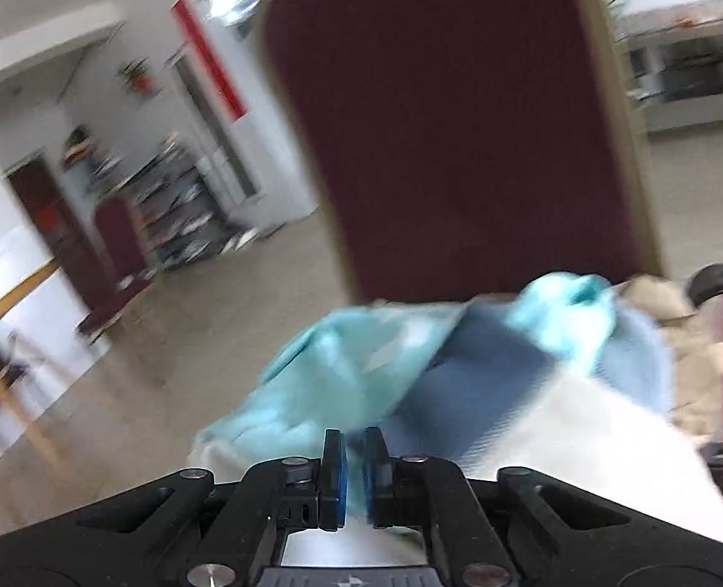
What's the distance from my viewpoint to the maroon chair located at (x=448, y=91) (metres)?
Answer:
0.375
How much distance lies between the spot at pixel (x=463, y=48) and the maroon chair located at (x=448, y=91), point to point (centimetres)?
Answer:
4.2
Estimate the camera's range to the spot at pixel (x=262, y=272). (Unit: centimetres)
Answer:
285.3
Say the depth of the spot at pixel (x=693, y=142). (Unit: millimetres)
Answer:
1542
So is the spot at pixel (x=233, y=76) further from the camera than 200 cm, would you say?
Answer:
Yes.
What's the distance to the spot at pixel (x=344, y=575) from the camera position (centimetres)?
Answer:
5.8
